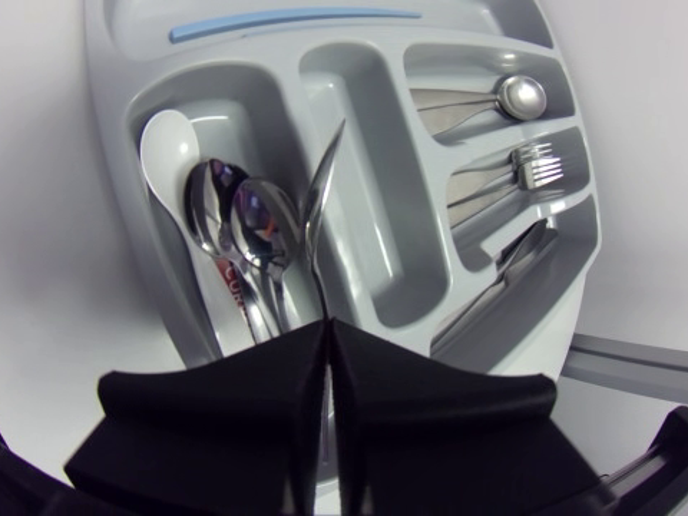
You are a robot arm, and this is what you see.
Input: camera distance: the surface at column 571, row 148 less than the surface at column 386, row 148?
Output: no
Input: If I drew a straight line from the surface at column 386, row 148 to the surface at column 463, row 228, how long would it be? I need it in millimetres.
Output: 95mm
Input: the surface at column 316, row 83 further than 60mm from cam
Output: yes
